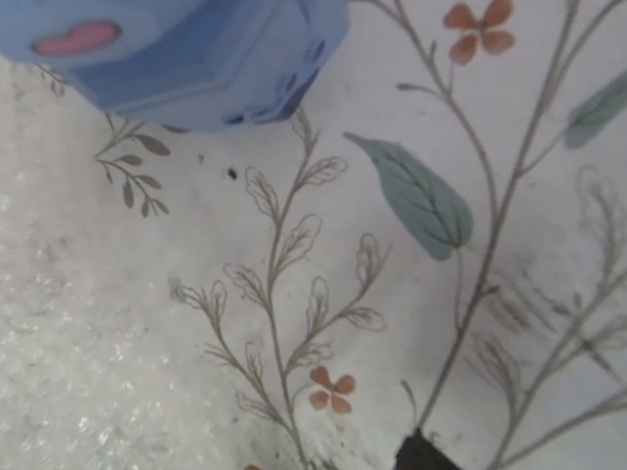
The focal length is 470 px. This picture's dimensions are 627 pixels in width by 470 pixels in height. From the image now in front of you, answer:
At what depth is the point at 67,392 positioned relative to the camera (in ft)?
0.477

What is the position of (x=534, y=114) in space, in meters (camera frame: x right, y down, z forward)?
(0.045, -0.025, 0.117)

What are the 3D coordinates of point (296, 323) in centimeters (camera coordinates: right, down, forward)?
(-0.6, 2.2, 13.0)

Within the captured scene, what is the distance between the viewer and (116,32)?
5.5 centimetres

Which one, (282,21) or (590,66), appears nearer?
(282,21)

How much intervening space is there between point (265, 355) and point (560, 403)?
0.064m

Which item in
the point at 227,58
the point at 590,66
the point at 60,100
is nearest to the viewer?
the point at 227,58

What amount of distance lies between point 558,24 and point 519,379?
2.83 inches

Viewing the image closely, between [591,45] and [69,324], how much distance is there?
15.3 centimetres

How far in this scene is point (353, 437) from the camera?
0.429 feet

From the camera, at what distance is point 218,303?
13.3cm

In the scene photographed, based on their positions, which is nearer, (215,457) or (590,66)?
(590,66)

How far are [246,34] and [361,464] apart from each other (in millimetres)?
104

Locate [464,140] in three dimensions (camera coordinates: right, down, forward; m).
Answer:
(0.032, -0.021, 0.120)

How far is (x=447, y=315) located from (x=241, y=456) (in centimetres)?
6.6

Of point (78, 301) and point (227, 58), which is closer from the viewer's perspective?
point (227, 58)

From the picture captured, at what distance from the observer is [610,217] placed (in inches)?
4.63

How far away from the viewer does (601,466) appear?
12.3 centimetres

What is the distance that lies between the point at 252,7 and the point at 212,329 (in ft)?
0.292

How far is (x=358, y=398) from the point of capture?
0.130 meters

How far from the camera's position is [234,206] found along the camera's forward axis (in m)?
0.129

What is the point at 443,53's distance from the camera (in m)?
0.118

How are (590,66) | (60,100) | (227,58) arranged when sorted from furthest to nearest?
(60,100) > (590,66) > (227,58)
